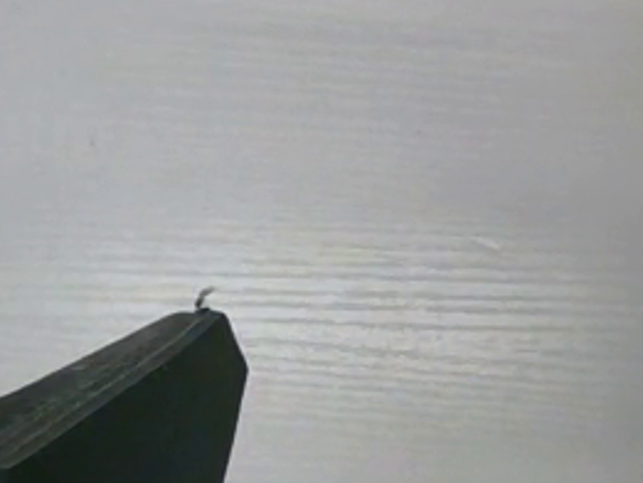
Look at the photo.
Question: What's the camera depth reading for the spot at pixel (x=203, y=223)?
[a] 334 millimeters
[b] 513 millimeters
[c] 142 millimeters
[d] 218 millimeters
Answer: a

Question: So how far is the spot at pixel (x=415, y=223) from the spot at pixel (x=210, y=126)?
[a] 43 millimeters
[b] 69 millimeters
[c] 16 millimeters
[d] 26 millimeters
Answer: b

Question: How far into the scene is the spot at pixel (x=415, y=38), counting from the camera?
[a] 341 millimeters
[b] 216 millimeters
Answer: a

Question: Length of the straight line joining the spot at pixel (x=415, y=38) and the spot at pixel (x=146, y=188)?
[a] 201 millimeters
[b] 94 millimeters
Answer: b

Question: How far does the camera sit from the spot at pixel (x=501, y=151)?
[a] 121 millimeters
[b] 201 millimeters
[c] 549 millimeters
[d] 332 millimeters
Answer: d

